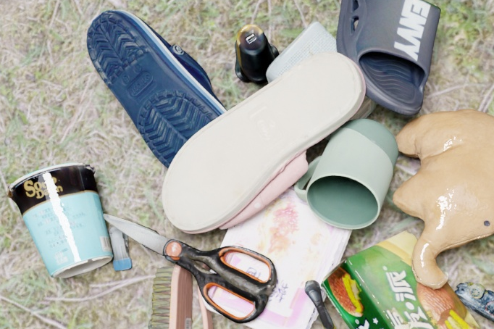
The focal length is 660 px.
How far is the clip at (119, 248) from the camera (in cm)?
85.0
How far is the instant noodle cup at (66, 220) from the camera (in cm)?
82.1
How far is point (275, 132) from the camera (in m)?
0.726
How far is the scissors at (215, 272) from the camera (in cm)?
77.0
